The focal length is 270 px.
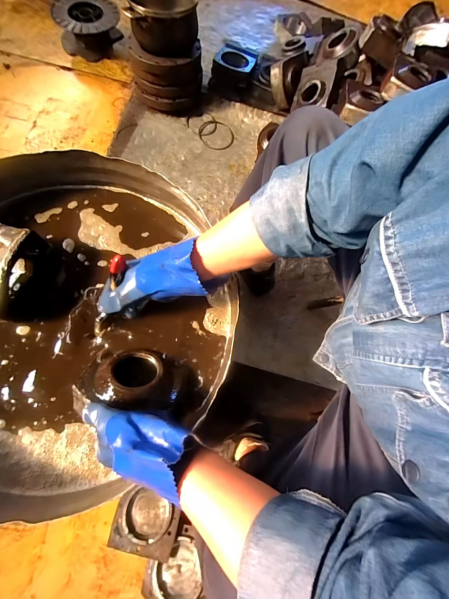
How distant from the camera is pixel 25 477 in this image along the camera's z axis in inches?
16.63

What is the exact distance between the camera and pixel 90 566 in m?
0.67

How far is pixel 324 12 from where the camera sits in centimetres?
119.1

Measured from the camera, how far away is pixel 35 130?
3.163ft

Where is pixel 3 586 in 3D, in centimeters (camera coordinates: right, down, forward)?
(-52.1, 67.3, 64.6)

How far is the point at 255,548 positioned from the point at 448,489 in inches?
6.53

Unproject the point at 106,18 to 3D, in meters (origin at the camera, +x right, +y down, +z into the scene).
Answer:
(-0.469, -1.114, 1.032)

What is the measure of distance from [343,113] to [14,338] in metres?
1.09

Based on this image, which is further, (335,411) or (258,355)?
(258,355)

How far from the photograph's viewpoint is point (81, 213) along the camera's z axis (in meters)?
0.56

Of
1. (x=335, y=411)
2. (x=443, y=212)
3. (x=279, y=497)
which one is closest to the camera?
(x=443, y=212)

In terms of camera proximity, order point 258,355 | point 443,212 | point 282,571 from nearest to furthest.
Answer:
point 443,212 → point 282,571 → point 258,355

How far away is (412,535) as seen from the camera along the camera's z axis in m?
0.24

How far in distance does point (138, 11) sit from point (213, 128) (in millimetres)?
374

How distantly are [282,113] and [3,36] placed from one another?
1.19 m

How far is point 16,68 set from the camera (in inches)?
40.82

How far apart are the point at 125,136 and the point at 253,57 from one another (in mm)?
576

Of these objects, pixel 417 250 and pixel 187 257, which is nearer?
pixel 417 250

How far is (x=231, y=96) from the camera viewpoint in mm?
1059

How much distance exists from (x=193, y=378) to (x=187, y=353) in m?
0.05

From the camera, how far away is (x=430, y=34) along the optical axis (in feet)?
2.84

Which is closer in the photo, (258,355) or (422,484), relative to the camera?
(422,484)

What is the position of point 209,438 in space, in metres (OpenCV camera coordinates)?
(-0.041, 0.354, 0.703)
